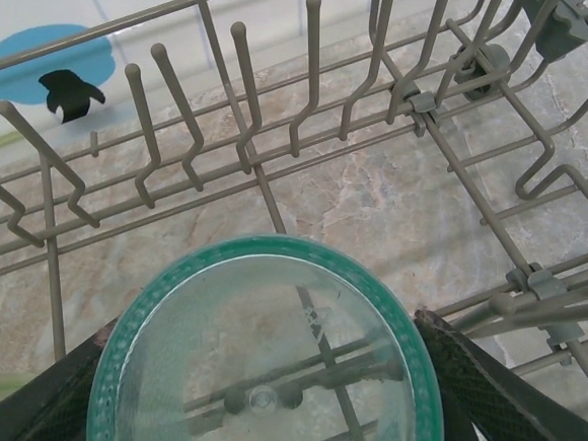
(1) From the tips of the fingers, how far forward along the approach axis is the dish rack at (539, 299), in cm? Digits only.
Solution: 4.7
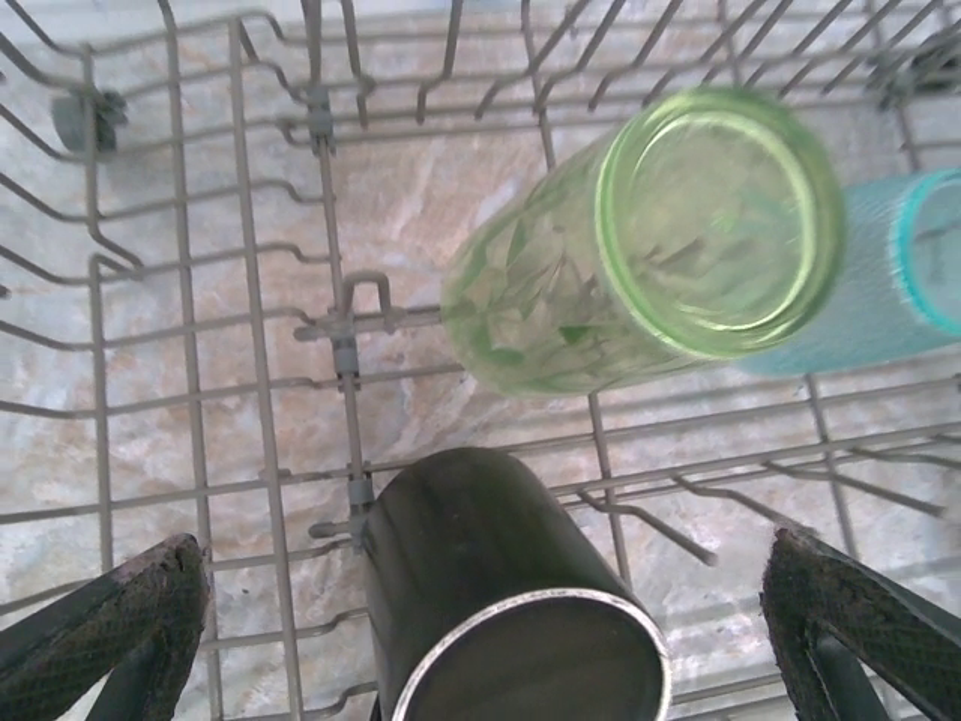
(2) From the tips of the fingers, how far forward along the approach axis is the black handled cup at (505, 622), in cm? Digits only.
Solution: 3.2
